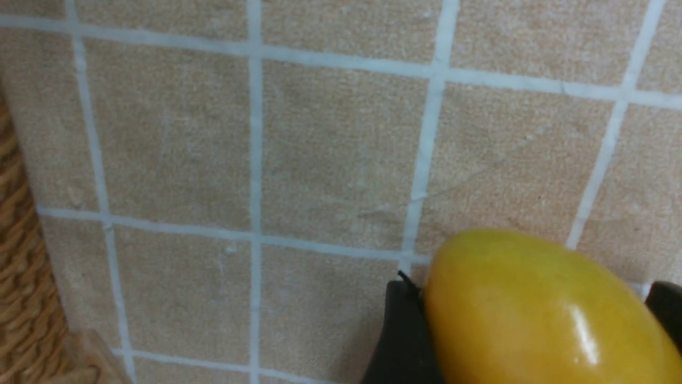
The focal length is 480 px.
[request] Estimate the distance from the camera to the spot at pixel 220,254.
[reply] 12.6cm.
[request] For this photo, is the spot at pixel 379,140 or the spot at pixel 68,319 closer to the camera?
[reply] The spot at pixel 379,140, I think.
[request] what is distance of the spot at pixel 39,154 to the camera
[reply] It's about 11.8cm away.
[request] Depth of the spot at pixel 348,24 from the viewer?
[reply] Approximately 9.8cm.
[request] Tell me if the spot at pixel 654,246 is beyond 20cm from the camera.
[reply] no
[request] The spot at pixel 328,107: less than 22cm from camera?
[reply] yes
